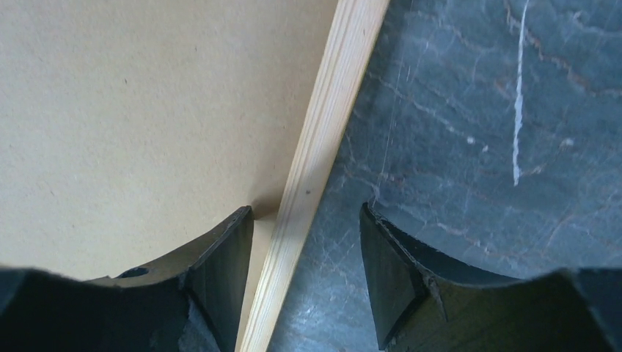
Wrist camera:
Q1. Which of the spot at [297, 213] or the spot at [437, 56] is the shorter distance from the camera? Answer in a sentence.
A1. Between the spot at [297, 213] and the spot at [437, 56], the one more in the foreground is the spot at [437, 56].

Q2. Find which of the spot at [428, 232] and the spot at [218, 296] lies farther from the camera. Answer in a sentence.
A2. Ranking the spot at [428, 232] and the spot at [218, 296] by depth, the farther comes out as the spot at [428, 232].

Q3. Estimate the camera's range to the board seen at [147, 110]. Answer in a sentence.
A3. The picture puts the board seen at [147, 110] at a depth of 14.7 centimeters.

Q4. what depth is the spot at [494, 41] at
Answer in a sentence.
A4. The z-distance from the camera to the spot at [494, 41] is 11.3 centimeters.

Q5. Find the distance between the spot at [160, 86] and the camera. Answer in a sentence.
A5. The camera sees the spot at [160, 86] at a depth of 14.1 centimeters.

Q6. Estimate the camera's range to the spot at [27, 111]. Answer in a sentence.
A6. The estimated depth of the spot at [27, 111] from the camera is 16.2 centimeters.

